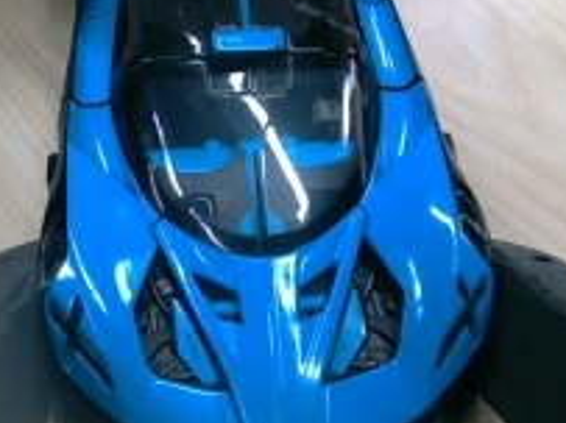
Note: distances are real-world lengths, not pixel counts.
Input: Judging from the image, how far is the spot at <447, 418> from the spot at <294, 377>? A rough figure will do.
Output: 0.02 m
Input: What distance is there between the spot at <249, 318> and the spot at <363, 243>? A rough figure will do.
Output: 0.02 m
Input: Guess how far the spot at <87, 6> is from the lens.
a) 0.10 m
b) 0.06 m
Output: a
